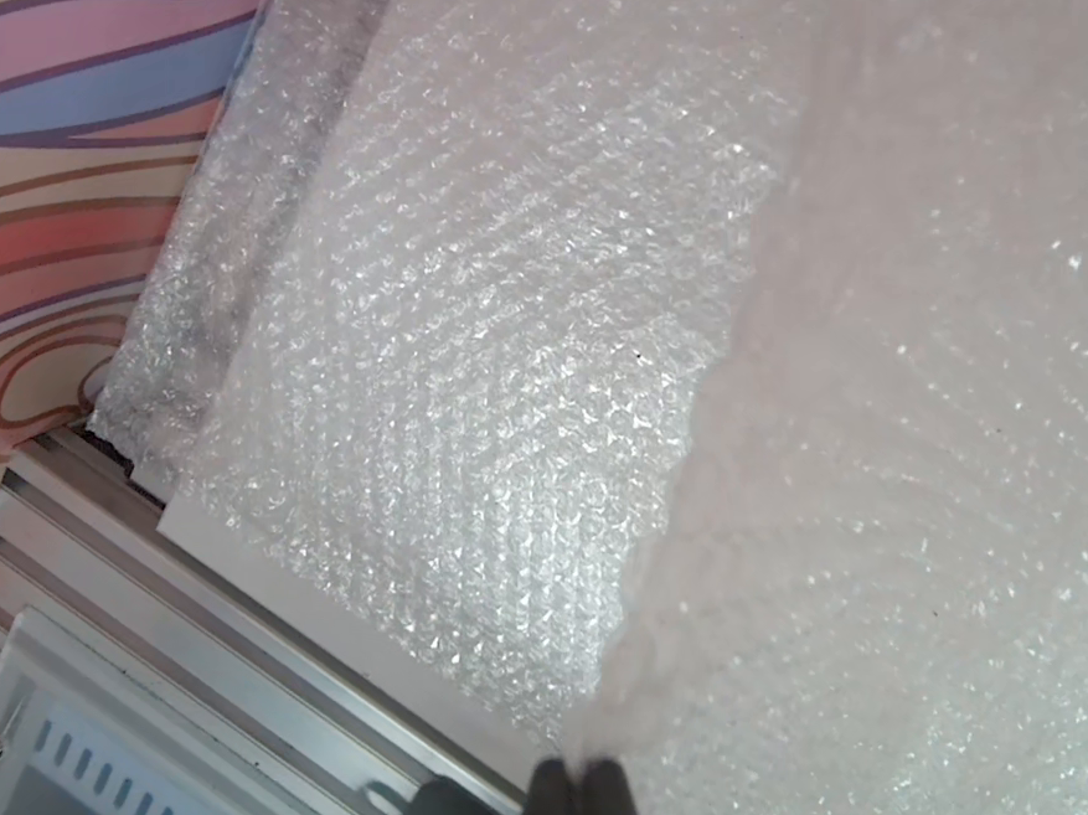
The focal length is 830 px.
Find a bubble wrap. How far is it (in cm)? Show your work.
Pixel: (442, 443)
Endpoints: (346, 107), (742, 279)
Size in the image = √((742 − 346)² + (279 − 107)²) = 432 px
Actual size ≈ 14.7 cm
Distance from the camera = focal length × actual size ÷ size in the image = 830 × 14.7 ÷ 432 = 28.2 cm
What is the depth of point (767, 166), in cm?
26.7
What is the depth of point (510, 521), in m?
0.308
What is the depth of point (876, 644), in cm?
28.8
